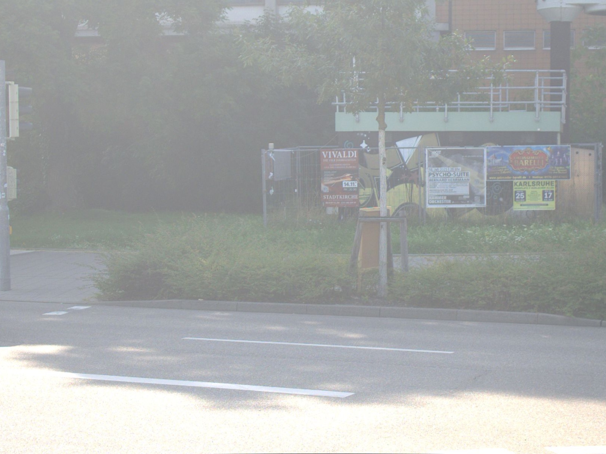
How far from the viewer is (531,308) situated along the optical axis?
53.0 ft

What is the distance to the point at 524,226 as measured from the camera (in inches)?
1001

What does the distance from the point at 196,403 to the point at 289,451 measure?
77.6 inches

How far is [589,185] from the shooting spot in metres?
27.1

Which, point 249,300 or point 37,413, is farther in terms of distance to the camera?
point 249,300

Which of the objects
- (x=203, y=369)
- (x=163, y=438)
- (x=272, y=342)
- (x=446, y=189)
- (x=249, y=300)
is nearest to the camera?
(x=163, y=438)

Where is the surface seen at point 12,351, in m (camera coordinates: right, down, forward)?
(-2.83, 1.21, 12.69)

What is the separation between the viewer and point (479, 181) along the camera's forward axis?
26.1 metres

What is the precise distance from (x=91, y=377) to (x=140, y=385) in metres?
0.65

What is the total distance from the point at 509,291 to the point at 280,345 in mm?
4059

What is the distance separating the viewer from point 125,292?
1851cm

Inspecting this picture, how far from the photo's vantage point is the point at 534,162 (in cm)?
2604

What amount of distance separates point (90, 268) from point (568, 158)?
984 cm

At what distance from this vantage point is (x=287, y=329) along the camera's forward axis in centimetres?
1492

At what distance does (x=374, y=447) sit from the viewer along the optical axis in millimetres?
7994

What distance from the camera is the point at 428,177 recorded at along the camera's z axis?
27.4 meters

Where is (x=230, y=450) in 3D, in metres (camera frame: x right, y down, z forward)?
(-0.44, 1.34, 7.84)

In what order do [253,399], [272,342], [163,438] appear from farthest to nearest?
[272,342]
[253,399]
[163,438]

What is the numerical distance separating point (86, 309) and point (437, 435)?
9616 mm

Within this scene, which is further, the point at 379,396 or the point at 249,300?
the point at 249,300

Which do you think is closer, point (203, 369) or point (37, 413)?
point (37, 413)

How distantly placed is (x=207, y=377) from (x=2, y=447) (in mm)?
3259

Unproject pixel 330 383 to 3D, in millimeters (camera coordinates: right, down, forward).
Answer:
(224, 1269, 10624)
